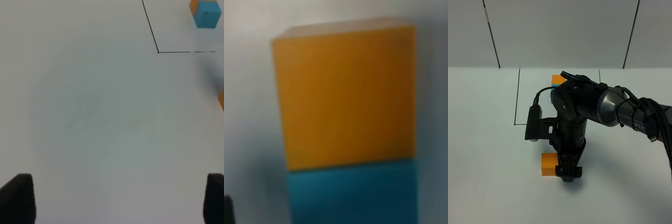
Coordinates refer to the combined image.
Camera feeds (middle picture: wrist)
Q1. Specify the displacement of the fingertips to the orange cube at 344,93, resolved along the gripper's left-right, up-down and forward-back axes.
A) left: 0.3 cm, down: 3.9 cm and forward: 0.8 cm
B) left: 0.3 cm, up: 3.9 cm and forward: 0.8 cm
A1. B

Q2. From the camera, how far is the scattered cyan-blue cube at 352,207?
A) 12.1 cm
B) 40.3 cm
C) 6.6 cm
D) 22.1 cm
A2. A

